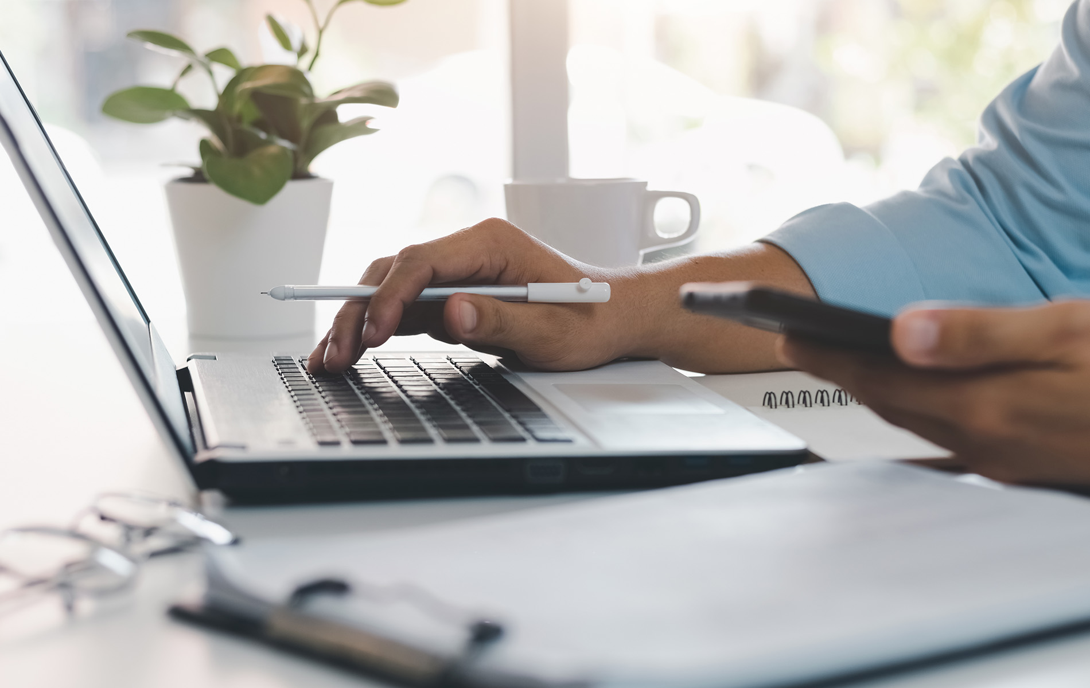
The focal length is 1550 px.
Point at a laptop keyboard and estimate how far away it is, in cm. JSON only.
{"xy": [416, 402], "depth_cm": 62.4}
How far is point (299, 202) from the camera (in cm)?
91.9
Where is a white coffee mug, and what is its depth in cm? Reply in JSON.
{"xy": [595, 218], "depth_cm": 91.4}
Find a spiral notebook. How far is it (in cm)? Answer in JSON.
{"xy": [823, 416], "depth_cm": 68.3}
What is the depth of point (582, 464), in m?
0.56
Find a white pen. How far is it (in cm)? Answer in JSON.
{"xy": [442, 294], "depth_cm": 71.5}
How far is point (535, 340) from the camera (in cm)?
71.3
